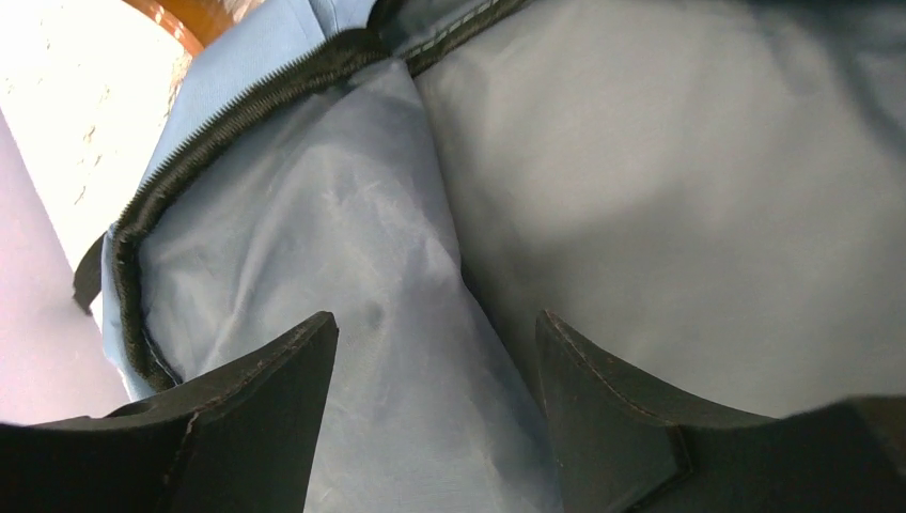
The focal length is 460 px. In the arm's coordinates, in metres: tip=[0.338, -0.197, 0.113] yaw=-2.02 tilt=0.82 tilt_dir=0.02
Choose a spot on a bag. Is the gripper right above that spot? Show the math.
Bag: pixel (571, 189)
Spot straight below the gripper: (456, 308)
Offset right in the image ~ 0.027 m
Offset up in the image ~ 0.041 m
Image right, in the arm's axes = (cos(yaw), sin(yaw)) = (cos(-2.02), sin(-2.02)) = (-0.434, -0.901)
Image up, in the arm's axes = (-sin(yaw), cos(yaw)) = (0.901, -0.434)
Move = offset right * image right + offset up * image up = 0.027 * (-0.434, -0.901) + 0.041 * (0.901, -0.434) = (0.025, -0.042) m
Target = tip + move = (0.338, -0.197) + (0.025, -0.042) = (0.363, -0.239) m
Length of the move = sqrt(0.025**2 + (-0.042)**2) = 0.049 m
Lined up (within 0.02 m)? 0.049 >= 0.02, so no
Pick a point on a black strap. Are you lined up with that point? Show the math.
Black strap: pixel (86, 280)
Spot straight below the gripper: (456, 308)
Offset right in the image ~ -0.415 m
Offset up in the image ~ -0.040 m (measured in the arm's xy plane; from this camera angle, the point appears above the landing spot)
Image right, in the arm's axes = (cos(yaw), sin(yaw)) = (cos(-2.02), sin(-2.02)) = (-0.434, -0.901)
Image up, in the arm's axes = (-sin(yaw), cos(yaw)) = (0.901, -0.434)
Move = offset right * image right + offset up * image up = -0.415 * (-0.434, -0.901) + (-0.040) * (0.901, -0.434) = (0.144, 0.391) m
Target = tip + move = (0.338, -0.197) + (0.144, 0.391) = (0.482, 0.194) m
Length of the move = sqrt(0.144**2 + 0.391**2) = 0.417 m
Lined up (within 0.02 m)? 0.417 >= 0.02, so no
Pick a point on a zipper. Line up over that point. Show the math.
Zipper: pixel (350, 50)
Spot straight below the gripper: (456, 308)
Offset right in the image ~ -0.051 m
Offset up in the image ~ 0.095 m
Image right, in the arm's axes = (cos(yaw), sin(yaw)) = (cos(-2.02), sin(-2.02)) = (-0.434, -0.901)
Image up, in the arm's axes = (-sin(yaw), cos(yaw)) = (0.901, -0.434)
Move = offset right * image right + offset up * image up = -0.051 * (-0.434, -0.901) + 0.095 * (0.901, -0.434) = (0.108, 0.005) m
Target = tip + move = (0.338, -0.197) + (0.108, 0.005) = (0.446, -0.192) m
Length of the move = sqrt(0.108**2 + 0.005**2) = 0.108 m
Lined up before moving (within 0.02 m)? 0.108 >= 0.02, so no
